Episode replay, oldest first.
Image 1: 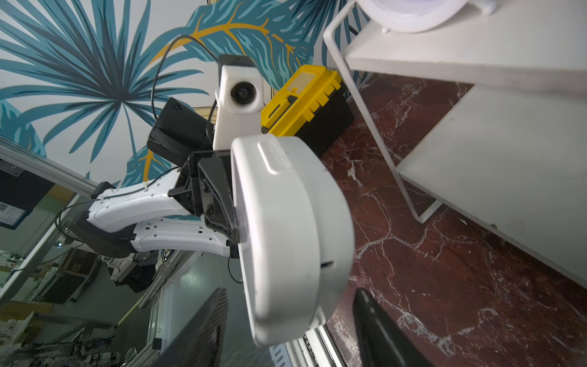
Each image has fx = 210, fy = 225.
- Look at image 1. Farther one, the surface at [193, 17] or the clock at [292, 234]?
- The surface at [193, 17].
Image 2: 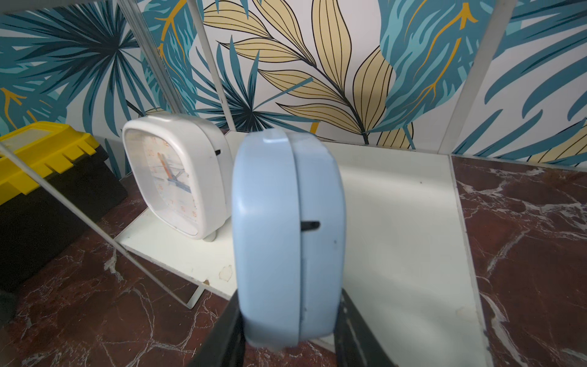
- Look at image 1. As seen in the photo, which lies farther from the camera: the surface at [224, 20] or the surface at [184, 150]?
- The surface at [224, 20].
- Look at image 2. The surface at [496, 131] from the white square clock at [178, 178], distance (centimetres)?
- 59.9 centimeters.
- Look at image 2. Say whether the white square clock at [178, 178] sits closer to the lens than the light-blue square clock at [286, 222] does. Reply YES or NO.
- NO.
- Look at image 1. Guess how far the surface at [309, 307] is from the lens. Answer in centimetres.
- 7.7 centimeters.
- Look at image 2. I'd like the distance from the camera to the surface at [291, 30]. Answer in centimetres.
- 47.5 centimeters.
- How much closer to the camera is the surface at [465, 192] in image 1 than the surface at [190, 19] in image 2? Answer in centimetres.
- 33.2 centimeters.
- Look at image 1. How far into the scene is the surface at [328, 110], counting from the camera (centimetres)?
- 56.7 centimeters.
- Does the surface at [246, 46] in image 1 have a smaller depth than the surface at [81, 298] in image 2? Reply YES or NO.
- NO.
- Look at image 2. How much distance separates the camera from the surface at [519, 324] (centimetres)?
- 24.2 centimeters.
